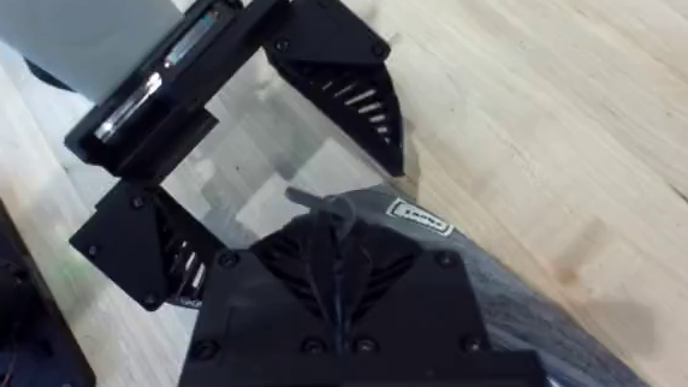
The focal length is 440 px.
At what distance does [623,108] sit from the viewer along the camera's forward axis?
29.0cm

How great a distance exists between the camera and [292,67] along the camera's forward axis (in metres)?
0.214

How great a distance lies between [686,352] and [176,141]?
0.305 metres

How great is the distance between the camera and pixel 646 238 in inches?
10.63

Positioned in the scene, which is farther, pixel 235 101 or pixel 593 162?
pixel 235 101

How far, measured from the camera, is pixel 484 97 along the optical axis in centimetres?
30.8

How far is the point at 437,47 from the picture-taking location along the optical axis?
0.324m

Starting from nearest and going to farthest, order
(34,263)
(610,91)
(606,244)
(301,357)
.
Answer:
1. (301,357)
2. (606,244)
3. (610,91)
4. (34,263)

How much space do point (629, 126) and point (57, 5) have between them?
12.44 inches

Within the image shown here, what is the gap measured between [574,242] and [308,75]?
7.60 inches

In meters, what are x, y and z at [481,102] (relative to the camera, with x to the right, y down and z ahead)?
(0.096, -0.063, 0.308)

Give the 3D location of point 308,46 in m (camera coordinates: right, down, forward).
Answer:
(-0.017, -0.070, 0.208)

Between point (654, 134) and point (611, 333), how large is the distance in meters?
0.129

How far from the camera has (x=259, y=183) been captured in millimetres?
325

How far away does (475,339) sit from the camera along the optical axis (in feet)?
0.376

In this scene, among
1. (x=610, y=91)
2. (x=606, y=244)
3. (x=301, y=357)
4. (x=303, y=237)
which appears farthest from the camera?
(x=610, y=91)

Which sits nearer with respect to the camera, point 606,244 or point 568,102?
point 606,244

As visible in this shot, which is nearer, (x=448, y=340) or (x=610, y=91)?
(x=448, y=340)

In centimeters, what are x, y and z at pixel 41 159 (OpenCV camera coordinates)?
(-25.6, -2.9, 36.6)

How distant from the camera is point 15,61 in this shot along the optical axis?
0.397 m

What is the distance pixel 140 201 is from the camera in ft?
0.681

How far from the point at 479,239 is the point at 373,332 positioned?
19.1cm

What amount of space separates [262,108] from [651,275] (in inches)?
11.05
